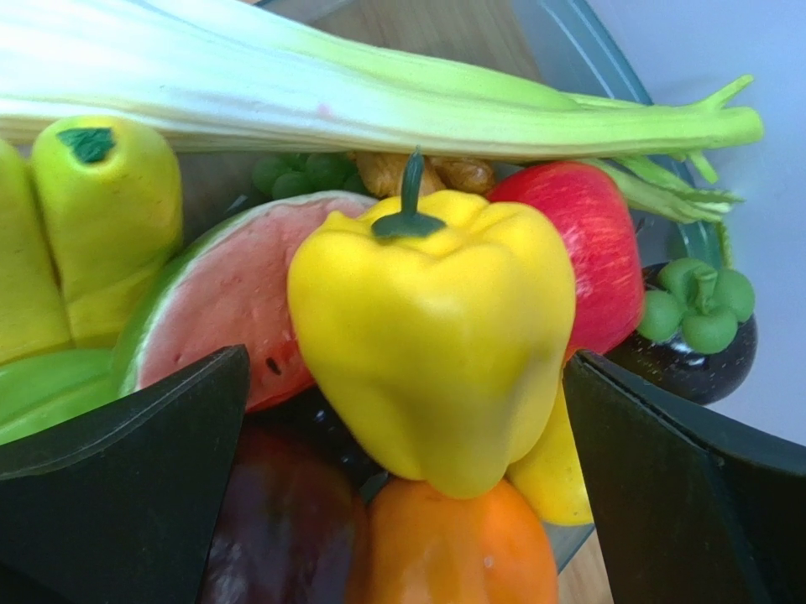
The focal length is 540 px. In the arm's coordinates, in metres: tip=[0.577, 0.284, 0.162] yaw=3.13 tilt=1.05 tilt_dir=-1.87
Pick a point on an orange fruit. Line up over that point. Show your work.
Orange fruit: at (455, 542)
Going straight down, the gripper lands at: (402, 362)
Error right in the picture ≈ 0.026 m
Error up in the picture ≈ -0.057 m
Picture right, in the arm's axes = (cos(yaw), sin(yaw)) = (cos(3.13), sin(3.13)) = (-1.000, 0.012)
Picture up, in the arm's axes = (-sin(yaw), cos(yaw)) = (-0.012, -1.000)
Move = error right × picture right + error up × picture up = 0.026 × (-1.000, 0.012) + (-0.057) × (-0.012, -1.000) = (-0.025, 0.057) m
Goal = tip + move = (0.577, 0.284) + (-0.025, 0.057) = (0.552, 0.341) m
Length of the move = √((-0.025)² + 0.057²) = 0.062 m
Lined up before the move (within 0.02 m)? 0.062 ≥ 0.02, so no
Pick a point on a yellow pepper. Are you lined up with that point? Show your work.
Yellow pepper: at (435, 315)
Going straight down, the gripper lands at: (402, 362)
Error right in the picture ≈ -0.004 m
Error up in the picture ≈ 0.011 m
Picture right, in the arm's axes = (cos(yaw), sin(yaw)) = (cos(3.13), sin(3.13)) = (-1.000, 0.012)
Picture up, in the arm's axes = (-sin(yaw), cos(yaw)) = (-0.012, -1.000)
Move = error right × picture right + error up × picture up = -0.004 × (-1.000, 0.012) + 0.011 × (-0.012, -1.000) = (0.004, -0.011) m
Goal = tip + move = (0.577, 0.284) + (0.004, -0.011) = (0.581, 0.273) m
Length of the move = √(0.004² + (-0.011)²) = 0.012 m
Lined up (within 0.02 m)? 0.012 < 0.02, so yes
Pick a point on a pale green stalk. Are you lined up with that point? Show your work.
Pale green stalk: at (316, 89)
Going straight down, the gripper lands at: (402, 362)
Error right in the picture ≈ -0.022 m
Error up in the picture ≈ 0.080 m
Picture right, in the arm's axes = (cos(yaw), sin(yaw)) = (cos(3.13), sin(3.13)) = (-1.000, 0.012)
Picture up, in the arm's axes = (-sin(yaw), cos(yaw)) = (-0.012, -1.000)
Move = error right × picture right + error up × picture up = -0.022 × (-1.000, 0.012) + 0.080 × (-0.012, -1.000) = (0.021, -0.080) m
Goal = tip + move = (0.577, 0.284) + (0.021, -0.080) = (0.598, 0.204) m
Length of the move = √(0.021² + (-0.080)²) = 0.083 m
Lined up (within 0.02 m)? 0.083 ≥ 0.02, so no
